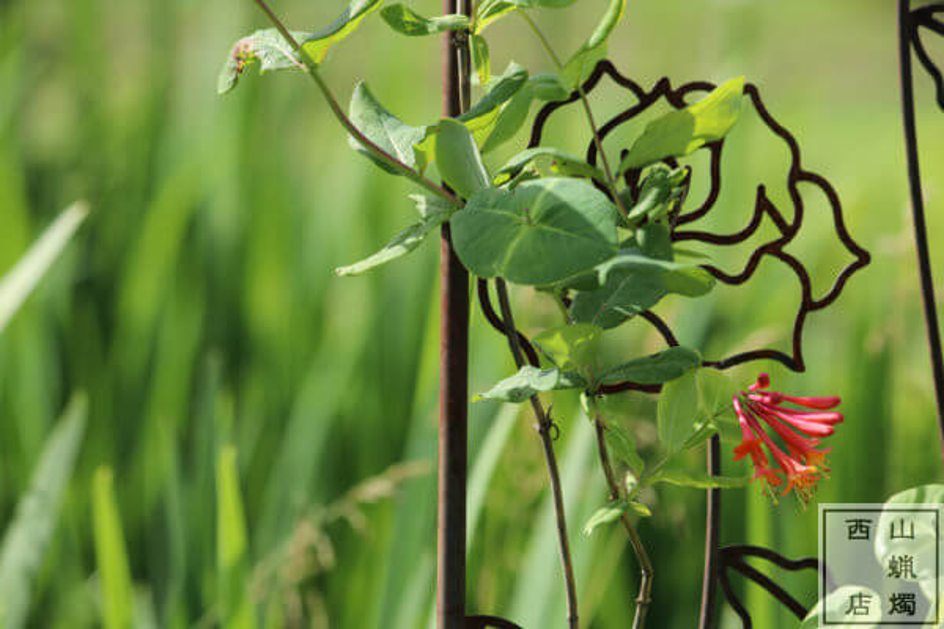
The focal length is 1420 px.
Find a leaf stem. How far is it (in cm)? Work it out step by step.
Pixel: (586, 110)
Edges: (523, 10), (628, 213)
Size in the image = √((628 − 523)² + (213 − 10)²) = 229 px
Actual size ≈ 9.3 cm
Distance = focal length × actual size / size in the image = 1420 × 9.3 / 229 = 57.7 cm
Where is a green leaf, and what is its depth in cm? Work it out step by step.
Pixel: (535, 231)
Edges: (453, 239), (615, 224)
Size in the image = √((615 − 453)² + (239 − 224)²) = 163 px
Actual size ≈ 6.1 cm
Distance = focal length × actual size / size in the image = 1420 × 6.1 / 163 = 53.1 cm
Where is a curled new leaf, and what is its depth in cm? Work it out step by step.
Pixel: (688, 128)
Edges: (620, 167), (743, 93)
Size in the image = √((743 − 620)² + (167 − 93)²) = 144 px
Actual size ≈ 5.7 cm
Distance = focal length × actual size / size in the image = 1420 × 5.7 / 144 = 56.2 cm
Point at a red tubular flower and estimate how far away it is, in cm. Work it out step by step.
Pixel: (787, 433)
Edges: (754, 382), (814, 489)
Size in the image = √((814 − 754)² + (489 − 382)²) = 123 px
Actual size ≈ 5.0 cm
Distance = focal length × actual size / size in the image = 1420 × 5.0 / 123 = 57.7 cm
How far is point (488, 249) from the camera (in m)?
0.53
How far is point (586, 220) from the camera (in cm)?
52.6
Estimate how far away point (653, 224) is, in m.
0.57
